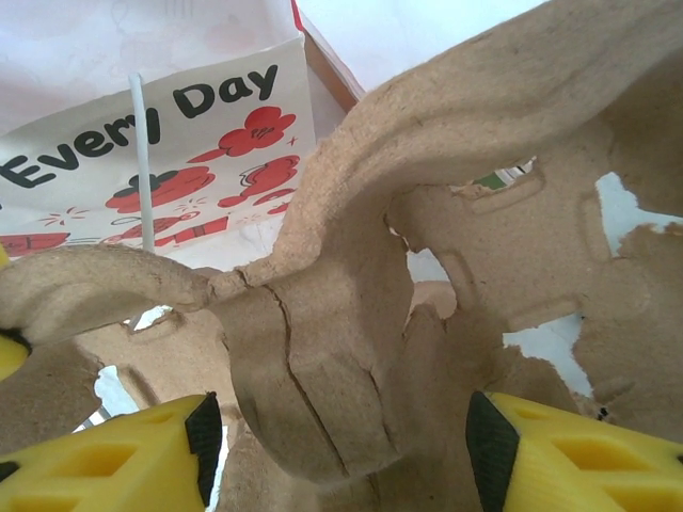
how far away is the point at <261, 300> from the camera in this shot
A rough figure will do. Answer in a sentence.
The point at <261, 300> lies at roughly 8 centimeters from the camera.

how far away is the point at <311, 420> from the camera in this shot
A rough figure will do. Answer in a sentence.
The point at <311, 420> lies at roughly 9 centimeters from the camera.

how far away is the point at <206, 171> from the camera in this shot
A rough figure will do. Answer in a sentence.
The point at <206, 171> lies at roughly 22 centimeters from the camera.

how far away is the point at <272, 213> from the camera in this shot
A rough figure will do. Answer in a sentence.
The point at <272, 213> lies at roughly 40 centimeters from the camera.

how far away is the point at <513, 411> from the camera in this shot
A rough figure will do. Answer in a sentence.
The point at <513, 411> lies at roughly 8 centimeters from the camera.

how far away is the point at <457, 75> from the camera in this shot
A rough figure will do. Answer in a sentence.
The point at <457, 75> lies at roughly 7 centimeters from the camera.

